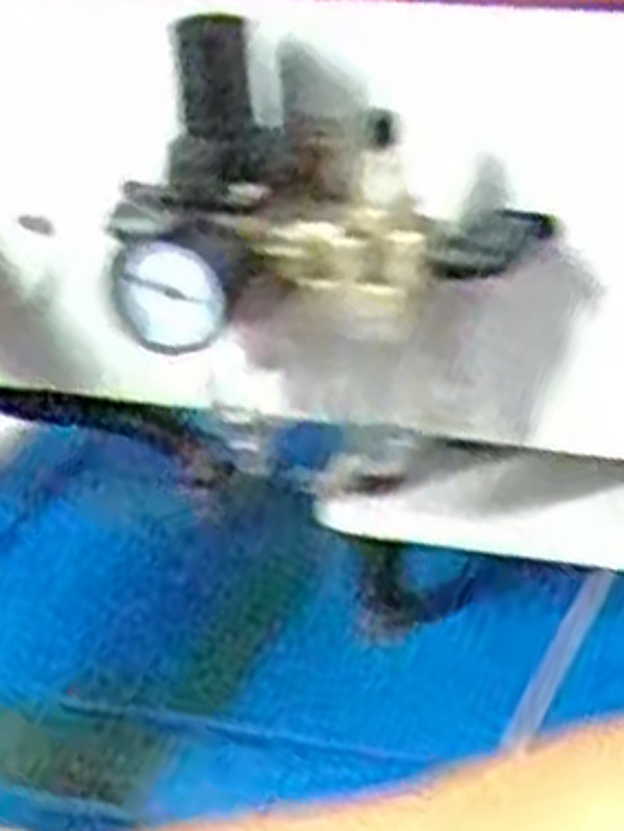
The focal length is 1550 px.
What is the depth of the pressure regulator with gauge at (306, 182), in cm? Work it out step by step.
Endpoints: (109, 226), (555, 226)
Actual size ≈ 14.8 cm
Apparent size = 555 − 109 = 446 px
Distance from the camera = focal length × actual size ÷ apparent size = 1550 × 14.8 ÷ 446 = 51.4 cm
